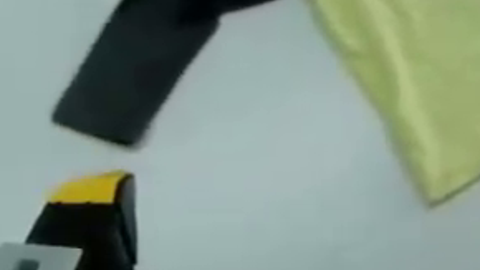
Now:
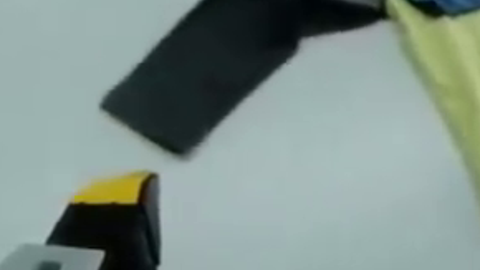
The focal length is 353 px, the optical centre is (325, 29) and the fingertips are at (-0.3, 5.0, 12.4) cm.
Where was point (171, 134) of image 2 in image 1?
[119, 129]
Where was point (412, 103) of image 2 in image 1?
[329, 72]
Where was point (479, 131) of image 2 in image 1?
[395, 93]
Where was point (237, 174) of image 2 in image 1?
[175, 158]
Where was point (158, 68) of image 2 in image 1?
[97, 68]
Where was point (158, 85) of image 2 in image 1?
[99, 84]
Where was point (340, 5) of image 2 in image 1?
out of view
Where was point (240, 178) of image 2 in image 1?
[178, 161]
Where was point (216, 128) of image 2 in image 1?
[155, 116]
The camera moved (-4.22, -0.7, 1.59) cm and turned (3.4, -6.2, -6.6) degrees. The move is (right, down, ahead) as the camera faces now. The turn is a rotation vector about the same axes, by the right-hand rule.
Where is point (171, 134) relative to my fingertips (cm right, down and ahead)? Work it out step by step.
In image 1: (119, 129)
Lens distortion: too large to triangulate
Depth ≈ 22.0 cm
Right of the camera ≈ -10.7 cm
Down from the camera ≈ 7.3 cm
Offset = (right, down, depth) - fingertips = (-10.7, 7.3, 22.0) - (-0.3, 5.0, 12.4) = (-10.4, 2.3, 9.6) cm
Between the fingers? no
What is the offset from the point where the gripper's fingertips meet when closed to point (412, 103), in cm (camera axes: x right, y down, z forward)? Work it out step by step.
In image 1: (329, 72)
Lens distortion: too large to triangulate
Depth ≈ 27.4 cm
Right of the camera ≈ 7.0 cm
Down from the camera ≈ 6.0 cm
Offset = (right, down, depth) - fingertips = (7.0, 6.0, 27.4) - (-0.3, 5.0, 12.4) = (7.3, 1.0, 15.0) cm
Between the fingers? no
